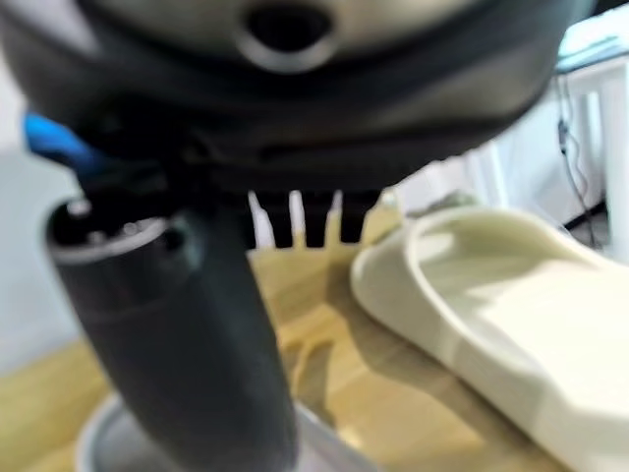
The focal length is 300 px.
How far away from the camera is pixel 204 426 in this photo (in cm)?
7.3

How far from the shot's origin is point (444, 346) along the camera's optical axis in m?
0.161

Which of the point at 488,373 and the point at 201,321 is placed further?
the point at 488,373

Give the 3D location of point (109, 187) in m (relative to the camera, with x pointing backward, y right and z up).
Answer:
(-0.058, -0.040, 0.011)

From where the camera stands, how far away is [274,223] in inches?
4.00

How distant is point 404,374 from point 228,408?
0.150 meters

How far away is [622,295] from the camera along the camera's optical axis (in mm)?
132

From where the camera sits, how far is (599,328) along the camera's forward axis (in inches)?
4.94

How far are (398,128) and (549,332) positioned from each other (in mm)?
139

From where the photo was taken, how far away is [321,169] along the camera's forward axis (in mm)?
63

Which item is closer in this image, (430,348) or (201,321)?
(201,321)

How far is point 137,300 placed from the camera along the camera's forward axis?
0.055 m

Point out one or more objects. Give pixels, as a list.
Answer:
- cream slipper [510,306]

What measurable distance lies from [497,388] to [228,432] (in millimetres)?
117

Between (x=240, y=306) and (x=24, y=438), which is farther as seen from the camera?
(x=24, y=438)

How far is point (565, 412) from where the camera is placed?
106mm

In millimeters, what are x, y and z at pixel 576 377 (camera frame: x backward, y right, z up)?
(-114, 101, -51)

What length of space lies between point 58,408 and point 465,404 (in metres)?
0.299
